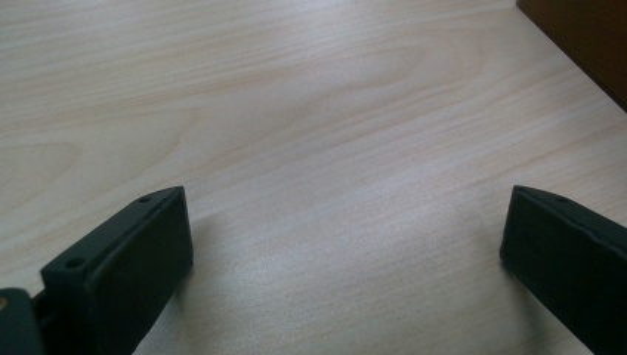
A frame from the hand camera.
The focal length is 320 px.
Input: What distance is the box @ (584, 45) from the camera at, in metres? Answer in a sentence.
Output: Seen from the camera, the box @ (584, 45) lies at a depth of 0.130 m.
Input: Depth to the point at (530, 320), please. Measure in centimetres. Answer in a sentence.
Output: The distance from the camera to the point at (530, 320) is 9.3 cm.
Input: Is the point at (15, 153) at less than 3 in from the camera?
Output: No
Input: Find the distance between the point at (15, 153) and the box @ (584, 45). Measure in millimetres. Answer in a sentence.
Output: Measured in 3D, the distance from the point at (15, 153) to the box @ (584, 45) is 224 mm.
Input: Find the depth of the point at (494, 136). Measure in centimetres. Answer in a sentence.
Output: The point at (494, 136) lies at roughly 12.1 cm from the camera.
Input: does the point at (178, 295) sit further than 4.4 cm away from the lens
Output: Yes
